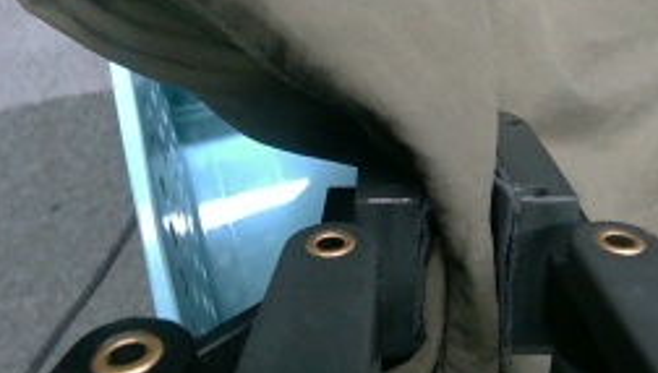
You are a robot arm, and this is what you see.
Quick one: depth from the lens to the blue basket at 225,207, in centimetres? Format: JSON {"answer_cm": 25.1}
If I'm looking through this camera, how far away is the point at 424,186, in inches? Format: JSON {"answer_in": 3.4}
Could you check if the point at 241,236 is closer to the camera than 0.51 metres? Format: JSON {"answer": true}
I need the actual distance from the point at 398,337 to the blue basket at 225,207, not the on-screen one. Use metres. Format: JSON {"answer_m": 0.174}
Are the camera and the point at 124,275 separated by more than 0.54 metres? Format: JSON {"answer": true}
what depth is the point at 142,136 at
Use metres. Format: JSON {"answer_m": 0.174}
